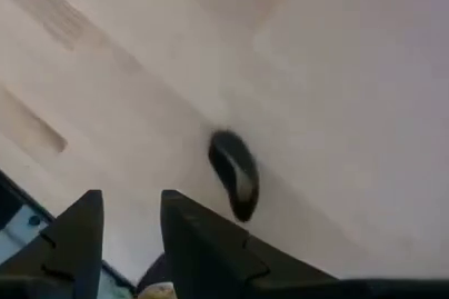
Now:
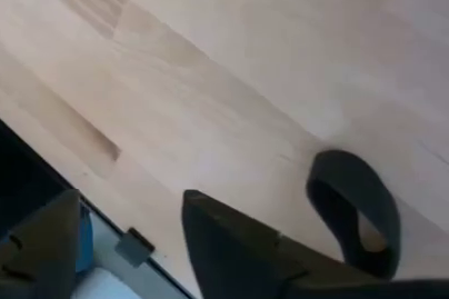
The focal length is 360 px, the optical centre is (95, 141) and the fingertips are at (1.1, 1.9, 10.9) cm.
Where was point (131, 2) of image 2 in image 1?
[90, 23]
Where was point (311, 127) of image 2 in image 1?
[206, 113]
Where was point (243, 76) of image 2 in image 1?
[167, 80]
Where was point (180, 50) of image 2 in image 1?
[125, 61]
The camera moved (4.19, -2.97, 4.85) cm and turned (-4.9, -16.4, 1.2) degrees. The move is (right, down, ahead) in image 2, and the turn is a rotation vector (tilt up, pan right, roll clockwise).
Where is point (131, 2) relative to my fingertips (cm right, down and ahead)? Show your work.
Same point in image 1: (90, 23)
Lens distortion: small
Without the rotation = (90, 23) rotated by (4.9, 16.4, -1.2) degrees = (194, -19)
Parallax in x = 194 - 131 = 63 px
Pixels from centre = 194 - 95 = 99 px
Depth = (focal length * move right - pixels from centre * move ahead) / parallax = (360 * 4.19 - 99 * 4.85) / 63 = (1508.4 - 480.15) / 63 = 1028.25 / 63 = 16.3 cm
Right of the camera = (x - centre x) * depth / focal length = (131 - 95) * 16.3 / 360 = 1.6 cm
Down from the camera = (y - centre y) * depth / focal length = (2 - 141) * 16.3 / 360 = -6.3 cm
From the fingertips = (right, down, depth) - fingertips = (1.6, -6.3, 16.3) - (1.1, 1.9, 10.9) = (0.5, -8.2, 5.4) cm
Is that point where the fingertips would close? no
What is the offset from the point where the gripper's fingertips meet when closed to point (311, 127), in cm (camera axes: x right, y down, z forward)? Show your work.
Same point in image 1: (206, 113)
Lens distortion: small
Without the rotation = (206, 113) rotated by (4.9, 16.4, -1.2) degrees = (335, 71)
Parallax in y = 71 - 127 = -56 px
Pixels from centre = 71 - 141 = -70 px
Depth = (focal length * move down - pixels from centre * move ahead) / parallax = (360 * (-2.97) - (-70) * 4.85) / (-56) = (-1069.2 - (-339.5)) / (-56) = -729.7 / (-56) = 13.0 cm
Right of the camera = (x - centre x) * depth / focal length = (311 - 95) * 13.0 / 360 = 7.8 cm
Down from the camera = (y - centre y) * depth / focal length = (127 - 141) * 13.0 / 360 = -0.5 cm
From the fingertips = (right, down, depth) - fingertips = (7.8, -0.5, 13.0) - (1.1, 1.9, 10.9) = (6.7, -2.4, 2.1) cm
Is that point where the fingertips would close? no
